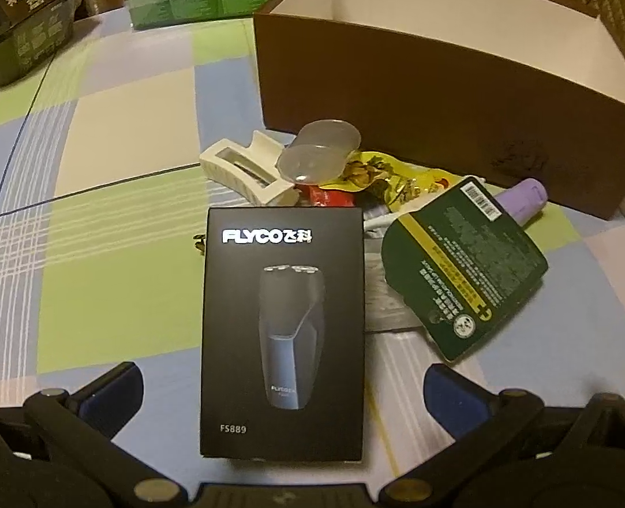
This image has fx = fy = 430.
So how far away from us is the surface at (517, 364) in this picture? I need it in centimeters. A rough figure will do.
26
What is the depth value of the surface at (40, 115)? I need it in centimeters. A rough figure will do.
41
From the camera's point of view, is the surface at (105, 334) more than 14 centimeters away?
Yes.
What's farther from the viewpoint: the surface at (46, 369) or the surface at (159, 10)?
surface at (159, 10)
How much distance separates the camera from the surface at (569, 331)? I need it in centimeters. A rough figure will do.
27
Tell me if the surface at (40, 320) is beyond 11 centimeters from the camera.
Yes.
